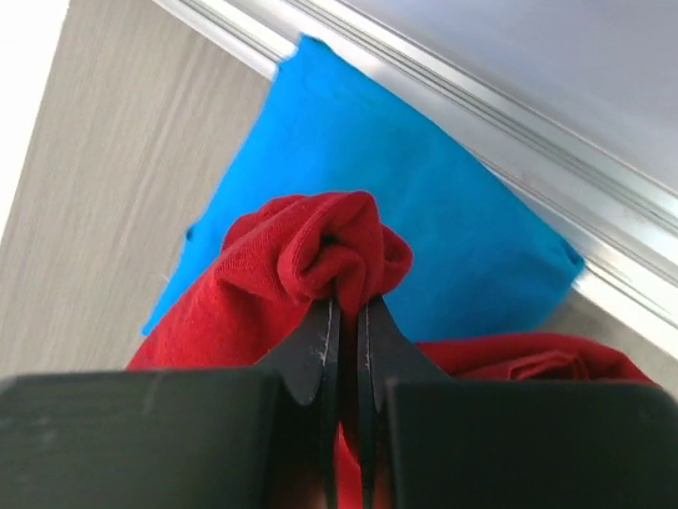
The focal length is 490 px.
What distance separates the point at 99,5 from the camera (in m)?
0.391

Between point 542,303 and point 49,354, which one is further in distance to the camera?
point 49,354

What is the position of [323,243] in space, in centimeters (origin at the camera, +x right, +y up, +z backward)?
(-0.4, 0.3, -12.4)

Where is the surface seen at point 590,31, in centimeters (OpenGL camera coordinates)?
(13.3, 11.7, -24.7)

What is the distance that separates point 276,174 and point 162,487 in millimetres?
274

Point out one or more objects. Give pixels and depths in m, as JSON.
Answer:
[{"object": "bright blue cloth t-shirt", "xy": [384, 185], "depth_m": 0.261}]

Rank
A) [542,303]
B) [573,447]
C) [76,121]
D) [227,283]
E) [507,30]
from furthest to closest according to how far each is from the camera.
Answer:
[76,121], [507,30], [542,303], [227,283], [573,447]

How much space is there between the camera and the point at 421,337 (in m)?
0.248

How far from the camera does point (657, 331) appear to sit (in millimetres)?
239

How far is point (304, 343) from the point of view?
0.327 ft

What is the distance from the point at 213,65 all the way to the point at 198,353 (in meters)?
0.255

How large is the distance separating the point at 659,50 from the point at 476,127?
10.2 cm

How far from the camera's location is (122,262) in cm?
41.5

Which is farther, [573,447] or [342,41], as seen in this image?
[342,41]

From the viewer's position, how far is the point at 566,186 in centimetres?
27.4

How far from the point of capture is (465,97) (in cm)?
30.0

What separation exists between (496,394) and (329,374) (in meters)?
0.058

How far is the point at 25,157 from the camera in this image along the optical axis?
1.511 feet
